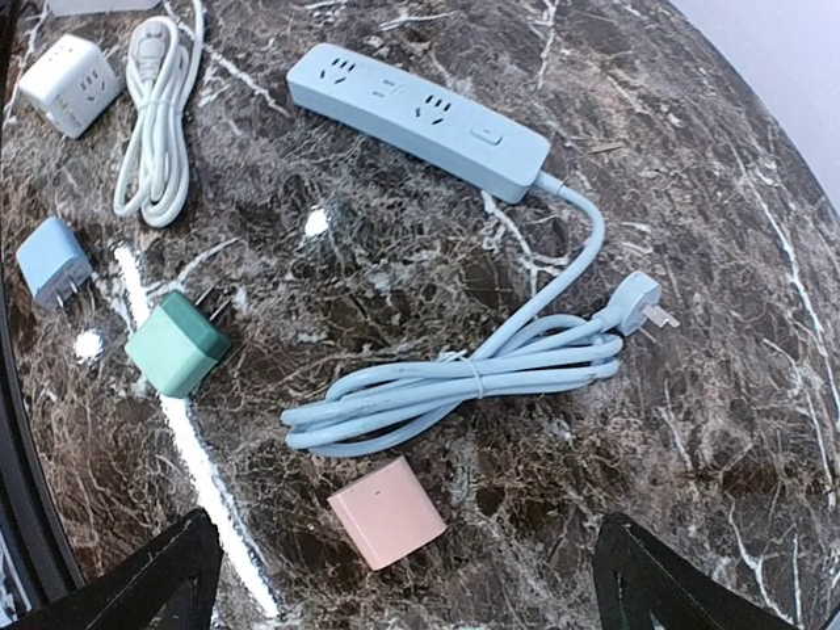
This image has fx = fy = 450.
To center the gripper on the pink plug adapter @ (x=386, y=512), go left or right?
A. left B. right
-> A
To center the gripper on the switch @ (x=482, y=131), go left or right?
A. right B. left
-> A
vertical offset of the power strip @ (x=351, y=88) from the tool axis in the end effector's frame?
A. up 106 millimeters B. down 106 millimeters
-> A
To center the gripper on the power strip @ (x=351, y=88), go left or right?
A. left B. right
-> A
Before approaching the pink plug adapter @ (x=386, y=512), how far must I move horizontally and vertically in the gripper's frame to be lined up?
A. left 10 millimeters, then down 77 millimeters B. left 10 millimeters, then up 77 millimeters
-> A
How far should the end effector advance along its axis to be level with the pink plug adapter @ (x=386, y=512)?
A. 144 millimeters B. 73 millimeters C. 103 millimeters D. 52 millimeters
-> B
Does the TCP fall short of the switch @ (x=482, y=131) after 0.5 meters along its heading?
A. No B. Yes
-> A
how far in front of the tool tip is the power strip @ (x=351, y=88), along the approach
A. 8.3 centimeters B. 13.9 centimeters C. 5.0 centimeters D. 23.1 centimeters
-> D
